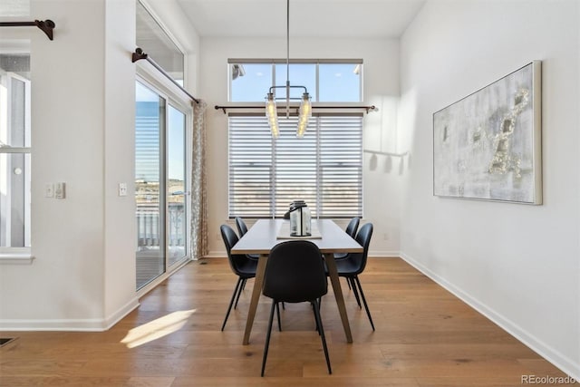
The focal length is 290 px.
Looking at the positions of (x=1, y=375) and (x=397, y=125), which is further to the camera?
(x=397, y=125)

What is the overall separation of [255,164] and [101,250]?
2939 millimetres

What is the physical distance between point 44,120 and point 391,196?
180 inches

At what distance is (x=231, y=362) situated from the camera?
6.45 feet

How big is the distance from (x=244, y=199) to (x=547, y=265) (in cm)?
397

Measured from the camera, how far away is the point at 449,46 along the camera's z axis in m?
3.33

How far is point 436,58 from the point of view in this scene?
3650 mm

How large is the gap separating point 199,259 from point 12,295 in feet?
8.07

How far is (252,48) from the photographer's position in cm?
487

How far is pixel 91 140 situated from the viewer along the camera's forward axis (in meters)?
2.39

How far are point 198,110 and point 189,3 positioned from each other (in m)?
1.44

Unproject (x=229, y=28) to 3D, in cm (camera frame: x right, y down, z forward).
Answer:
(-96, -262, 459)

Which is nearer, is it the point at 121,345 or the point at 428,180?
the point at 121,345

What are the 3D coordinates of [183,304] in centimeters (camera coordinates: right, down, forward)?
(-109, 113, 296)

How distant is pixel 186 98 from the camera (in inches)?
171

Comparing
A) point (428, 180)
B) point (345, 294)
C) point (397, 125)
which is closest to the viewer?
point (345, 294)

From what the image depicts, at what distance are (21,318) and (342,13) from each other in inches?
199

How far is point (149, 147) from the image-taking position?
3.47 meters

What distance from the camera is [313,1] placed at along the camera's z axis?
156 inches

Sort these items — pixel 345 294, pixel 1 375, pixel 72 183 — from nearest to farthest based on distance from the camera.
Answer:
pixel 1 375, pixel 72 183, pixel 345 294

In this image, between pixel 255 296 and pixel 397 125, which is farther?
pixel 397 125

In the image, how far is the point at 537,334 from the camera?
2.09m

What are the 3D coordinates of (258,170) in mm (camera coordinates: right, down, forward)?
(-542, -393, 5000)
